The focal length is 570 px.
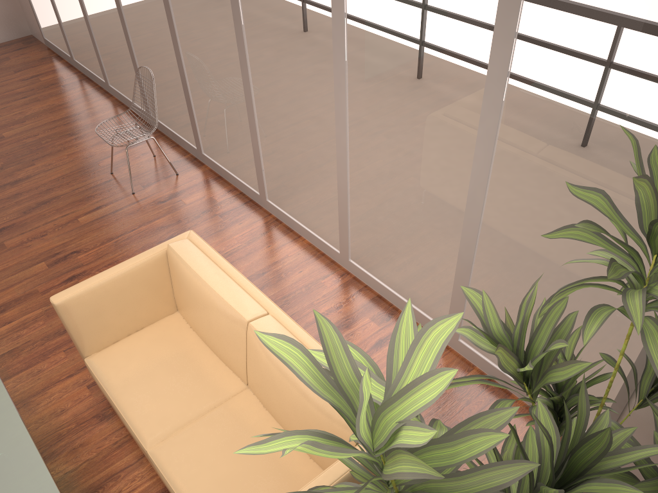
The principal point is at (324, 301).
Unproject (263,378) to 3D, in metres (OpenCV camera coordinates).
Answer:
(-0.29, 0.37, 2.71)

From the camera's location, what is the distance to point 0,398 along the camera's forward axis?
9.15 feet

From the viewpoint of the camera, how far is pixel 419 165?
302 centimetres

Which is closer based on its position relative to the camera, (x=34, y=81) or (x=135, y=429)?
(x=135, y=429)

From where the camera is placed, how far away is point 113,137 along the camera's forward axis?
4.85m

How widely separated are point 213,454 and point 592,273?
190cm

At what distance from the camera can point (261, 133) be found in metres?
4.19

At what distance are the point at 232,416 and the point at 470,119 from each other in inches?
71.7

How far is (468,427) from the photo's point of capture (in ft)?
3.68

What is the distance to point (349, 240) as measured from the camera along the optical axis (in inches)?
155

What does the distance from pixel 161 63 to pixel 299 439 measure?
4.70 metres

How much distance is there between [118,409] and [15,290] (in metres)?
1.89

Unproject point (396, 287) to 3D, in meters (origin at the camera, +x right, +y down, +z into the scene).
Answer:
(0.48, -0.09, 3.76)

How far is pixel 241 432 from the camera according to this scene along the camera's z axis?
2.76m

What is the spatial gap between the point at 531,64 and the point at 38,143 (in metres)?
5.16

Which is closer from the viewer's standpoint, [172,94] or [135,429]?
[135,429]

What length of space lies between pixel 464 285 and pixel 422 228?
0.40 meters

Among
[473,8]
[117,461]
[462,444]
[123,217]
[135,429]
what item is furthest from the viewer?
[123,217]

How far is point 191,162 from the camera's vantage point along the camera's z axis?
5363mm

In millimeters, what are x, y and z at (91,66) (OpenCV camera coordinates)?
(-2696, -2721, 6557)

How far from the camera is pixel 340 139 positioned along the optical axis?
136 inches

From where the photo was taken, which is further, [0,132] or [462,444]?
[0,132]

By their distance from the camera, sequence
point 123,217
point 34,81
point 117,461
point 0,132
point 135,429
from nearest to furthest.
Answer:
point 135,429
point 117,461
point 123,217
point 0,132
point 34,81
